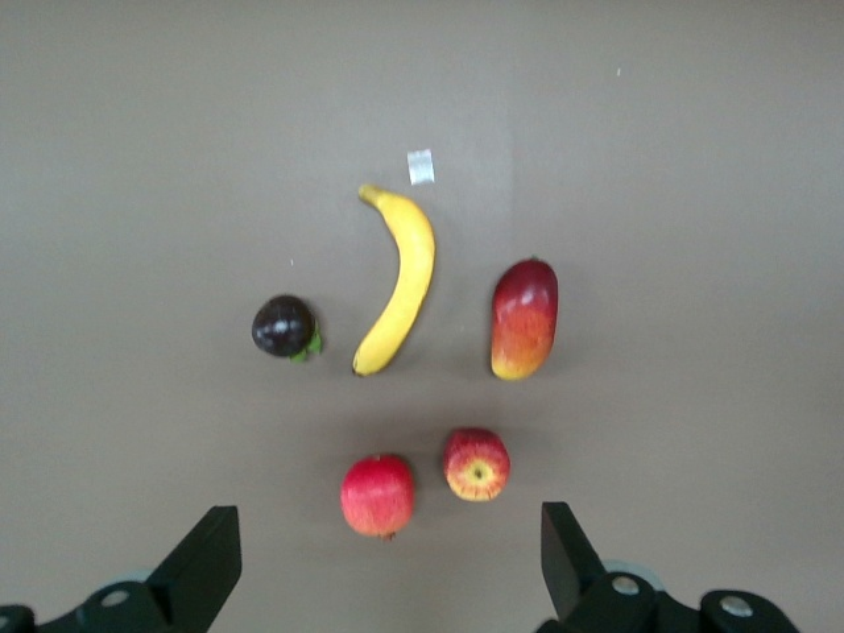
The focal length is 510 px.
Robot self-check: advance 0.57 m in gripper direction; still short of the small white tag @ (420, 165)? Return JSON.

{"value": false}

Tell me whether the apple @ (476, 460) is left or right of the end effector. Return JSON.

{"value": "right"}

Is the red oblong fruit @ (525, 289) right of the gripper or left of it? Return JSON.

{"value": "right"}

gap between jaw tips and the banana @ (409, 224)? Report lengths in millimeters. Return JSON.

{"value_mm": 360}

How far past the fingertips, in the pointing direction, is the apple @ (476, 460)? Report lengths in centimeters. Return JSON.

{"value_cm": 32.0}

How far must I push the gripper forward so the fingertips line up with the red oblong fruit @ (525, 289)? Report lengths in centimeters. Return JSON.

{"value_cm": 31.9}

